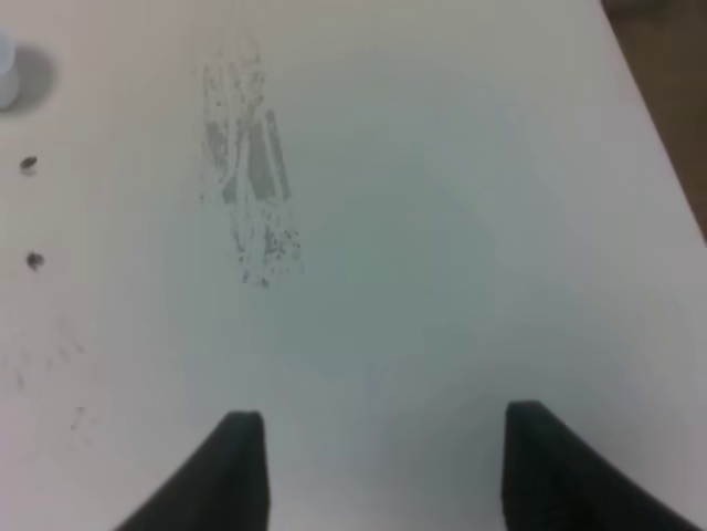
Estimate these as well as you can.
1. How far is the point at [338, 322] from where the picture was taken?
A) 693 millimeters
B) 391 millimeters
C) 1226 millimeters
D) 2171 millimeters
B
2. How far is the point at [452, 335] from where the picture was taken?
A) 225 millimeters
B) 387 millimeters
B
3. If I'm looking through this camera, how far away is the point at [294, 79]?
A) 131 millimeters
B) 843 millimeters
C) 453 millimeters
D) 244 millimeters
C
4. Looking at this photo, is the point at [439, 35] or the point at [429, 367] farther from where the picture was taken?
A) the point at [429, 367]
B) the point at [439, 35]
B
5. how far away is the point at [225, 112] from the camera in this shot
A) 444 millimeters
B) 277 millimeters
A
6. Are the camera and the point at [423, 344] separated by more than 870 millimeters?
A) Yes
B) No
B
